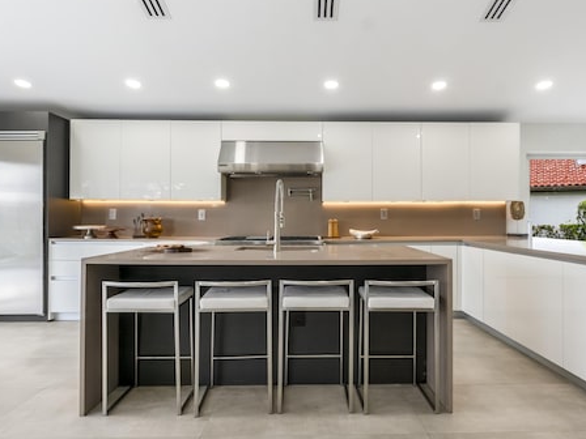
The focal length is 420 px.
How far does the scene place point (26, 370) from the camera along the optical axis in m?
3.12

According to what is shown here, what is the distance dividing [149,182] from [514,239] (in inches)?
159

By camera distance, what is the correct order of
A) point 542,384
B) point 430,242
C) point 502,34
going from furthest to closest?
point 430,242 → point 502,34 → point 542,384

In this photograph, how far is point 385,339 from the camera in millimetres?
2702

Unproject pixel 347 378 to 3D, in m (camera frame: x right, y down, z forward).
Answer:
(0.35, 1.02, 2.70)

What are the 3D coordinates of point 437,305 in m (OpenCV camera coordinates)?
(0.80, 0.47, 2.29)

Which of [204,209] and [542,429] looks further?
[204,209]

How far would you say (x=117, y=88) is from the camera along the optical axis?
14.2 ft

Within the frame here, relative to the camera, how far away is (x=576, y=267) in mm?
2448

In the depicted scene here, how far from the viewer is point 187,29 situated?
326 centimetres

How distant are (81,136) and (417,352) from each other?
4249 millimetres

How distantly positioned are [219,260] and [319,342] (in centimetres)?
90

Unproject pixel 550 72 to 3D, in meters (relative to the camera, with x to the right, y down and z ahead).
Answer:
(2.35, -1.35, 3.73)

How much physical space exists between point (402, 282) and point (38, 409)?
7.01 feet

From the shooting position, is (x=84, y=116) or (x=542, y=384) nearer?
(x=542, y=384)

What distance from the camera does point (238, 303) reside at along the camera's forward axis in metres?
2.27

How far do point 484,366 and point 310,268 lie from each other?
1506 millimetres

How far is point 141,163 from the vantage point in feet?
16.0

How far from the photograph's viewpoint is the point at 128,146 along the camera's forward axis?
4.90 meters

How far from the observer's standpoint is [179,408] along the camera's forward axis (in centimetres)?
234

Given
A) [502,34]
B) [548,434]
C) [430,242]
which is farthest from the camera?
[430,242]

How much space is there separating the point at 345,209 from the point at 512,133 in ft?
6.85

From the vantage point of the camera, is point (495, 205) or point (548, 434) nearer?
point (548, 434)
